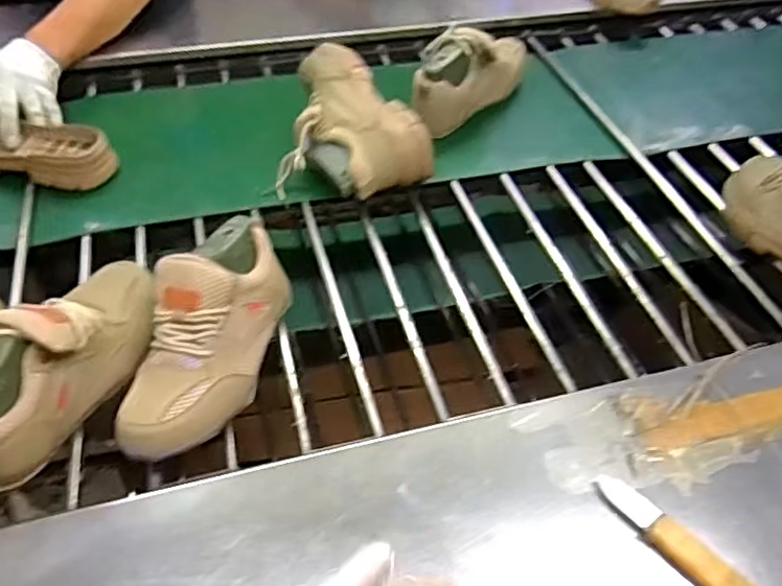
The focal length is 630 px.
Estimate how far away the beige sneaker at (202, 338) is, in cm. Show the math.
Edges: (242, 215), (180, 454)
Actual size across the line of sight ~ 23.6 cm
Size in pixels = sqrt((242 - 180)**2 + (454 - 215)**2) = 247 px
Distance = focal length * actual size / size in pixels = 630 * 23.6 / 247 = 60.2 cm
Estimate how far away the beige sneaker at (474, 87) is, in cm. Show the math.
Edges: (413, 108), (520, 40)
Actual size across the line of sight ~ 19.0 cm
Size in pixels = sqrt((520 - 413)**2 + (108 - 40)**2) = 127 px
Distance = focal length * actual size / size in pixels = 630 * 19.0 / 127 = 94.3 cm
